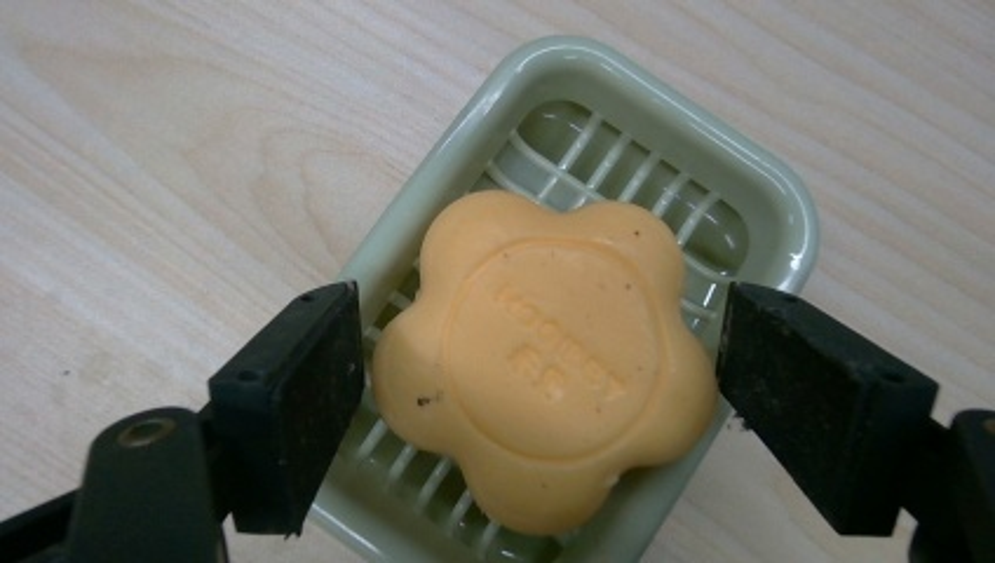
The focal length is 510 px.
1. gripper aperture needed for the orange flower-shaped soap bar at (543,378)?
Just about 2.0 in.
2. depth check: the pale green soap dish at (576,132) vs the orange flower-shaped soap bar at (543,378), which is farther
That would be the pale green soap dish.
